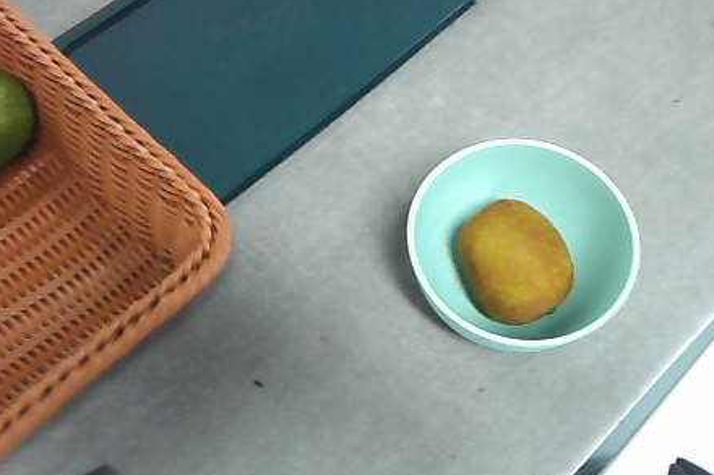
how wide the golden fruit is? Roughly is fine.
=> Approximately 57mm.
